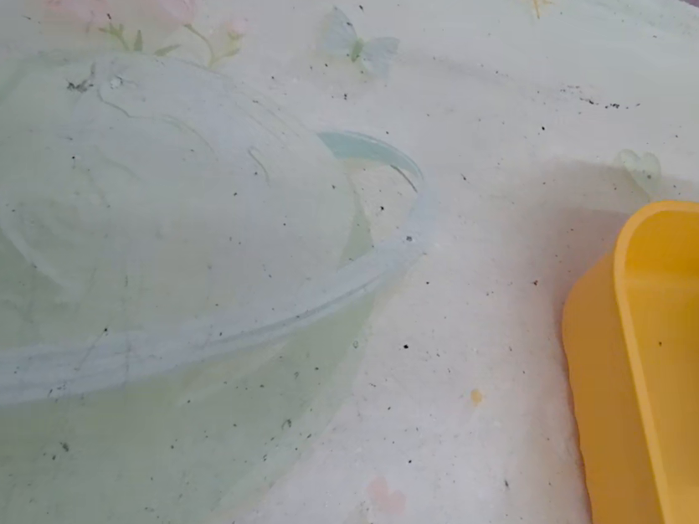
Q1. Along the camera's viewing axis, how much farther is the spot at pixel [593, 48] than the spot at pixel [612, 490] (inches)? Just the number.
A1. 5.9

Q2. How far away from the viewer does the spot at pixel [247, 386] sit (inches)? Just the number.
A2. 9.4

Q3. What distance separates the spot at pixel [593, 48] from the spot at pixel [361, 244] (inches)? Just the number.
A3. 9.2

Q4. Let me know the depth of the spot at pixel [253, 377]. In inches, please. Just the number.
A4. 9.5

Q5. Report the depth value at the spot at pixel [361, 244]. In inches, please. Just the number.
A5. 10.8

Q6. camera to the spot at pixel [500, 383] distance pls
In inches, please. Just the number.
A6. 10.3

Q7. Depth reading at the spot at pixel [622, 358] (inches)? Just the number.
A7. 8.3

